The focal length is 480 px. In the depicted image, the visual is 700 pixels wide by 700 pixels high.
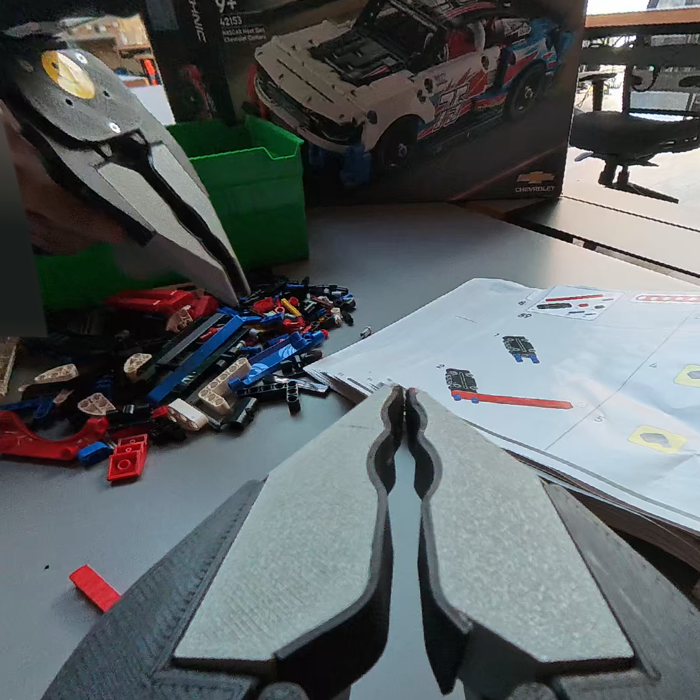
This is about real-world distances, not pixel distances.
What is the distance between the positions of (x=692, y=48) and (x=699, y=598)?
6.361 ft

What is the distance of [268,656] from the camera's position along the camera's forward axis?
5.9 centimetres

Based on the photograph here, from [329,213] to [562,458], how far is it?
0.509 metres

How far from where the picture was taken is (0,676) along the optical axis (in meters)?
0.179

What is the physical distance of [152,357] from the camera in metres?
0.362

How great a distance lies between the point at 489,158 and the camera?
23.86 inches

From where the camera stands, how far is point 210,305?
0.425 metres

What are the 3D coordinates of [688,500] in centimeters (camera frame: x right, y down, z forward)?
(13.1, 5.8, 16.4)

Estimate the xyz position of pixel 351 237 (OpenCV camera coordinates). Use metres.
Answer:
(0.006, -0.116, 0.564)

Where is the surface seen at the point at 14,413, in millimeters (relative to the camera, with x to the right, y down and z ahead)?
(-201, 43, 317)

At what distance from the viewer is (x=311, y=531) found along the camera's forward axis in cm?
8.1

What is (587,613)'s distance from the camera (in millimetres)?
61

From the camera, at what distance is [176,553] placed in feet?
0.258

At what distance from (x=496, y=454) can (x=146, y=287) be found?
1.425 ft

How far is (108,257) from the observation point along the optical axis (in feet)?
1.479
